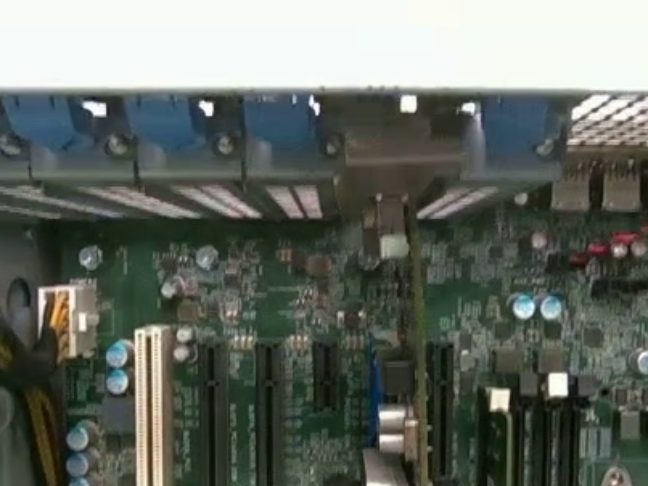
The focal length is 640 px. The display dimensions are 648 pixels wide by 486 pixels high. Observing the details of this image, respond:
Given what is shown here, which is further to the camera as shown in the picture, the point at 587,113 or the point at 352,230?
the point at 352,230

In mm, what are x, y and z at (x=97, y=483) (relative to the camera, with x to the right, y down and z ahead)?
(-82, 87, 227)

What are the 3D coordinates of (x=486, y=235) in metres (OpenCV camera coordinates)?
(0.059, -0.002, 0.229)

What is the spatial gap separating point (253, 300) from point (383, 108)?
123 millimetres

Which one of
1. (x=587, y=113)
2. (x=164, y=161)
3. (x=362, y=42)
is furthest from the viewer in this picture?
(x=587, y=113)

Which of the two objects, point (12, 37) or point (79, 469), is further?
point (79, 469)

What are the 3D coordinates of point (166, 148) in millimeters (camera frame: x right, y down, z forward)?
(-28, -17, 116)

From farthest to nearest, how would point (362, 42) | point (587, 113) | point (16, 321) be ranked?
1. point (16, 321)
2. point (587, 113)
3. point (362, 42)

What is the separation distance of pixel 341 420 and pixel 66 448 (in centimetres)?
9.9

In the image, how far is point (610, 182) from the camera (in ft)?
0.70

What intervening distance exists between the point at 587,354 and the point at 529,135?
0.464ft

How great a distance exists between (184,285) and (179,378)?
34 mm

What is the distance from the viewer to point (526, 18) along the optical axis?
81mm

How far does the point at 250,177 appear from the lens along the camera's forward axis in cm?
12.6

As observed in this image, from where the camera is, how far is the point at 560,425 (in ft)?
0.73

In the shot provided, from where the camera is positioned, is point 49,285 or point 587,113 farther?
point 49,285

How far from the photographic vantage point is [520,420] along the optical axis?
220 mm

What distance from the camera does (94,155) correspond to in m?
0.12

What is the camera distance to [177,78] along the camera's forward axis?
3.23 inches

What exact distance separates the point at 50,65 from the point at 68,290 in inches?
5.62

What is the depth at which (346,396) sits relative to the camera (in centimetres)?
22.8

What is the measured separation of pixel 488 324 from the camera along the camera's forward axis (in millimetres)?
228
